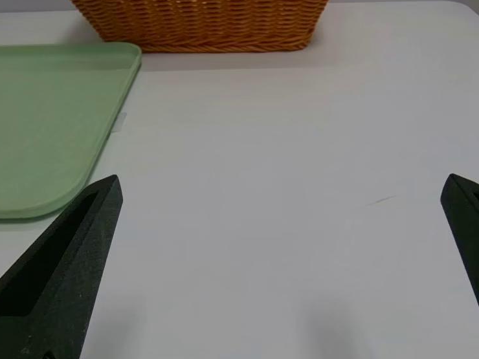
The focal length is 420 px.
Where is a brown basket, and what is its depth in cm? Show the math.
Location: (164, 10)
Opposite edges: (80, 11), (321, 11)
Size in pixels = 321 - 80 = 241 px
Actual size ~ 24.1 cm
Distance = focal length * actual size / size in pixels = 420 * 24.1 / 241 = 42.0 cm
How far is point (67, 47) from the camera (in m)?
0.44
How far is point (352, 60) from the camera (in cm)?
41.6
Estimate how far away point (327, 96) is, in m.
0.36
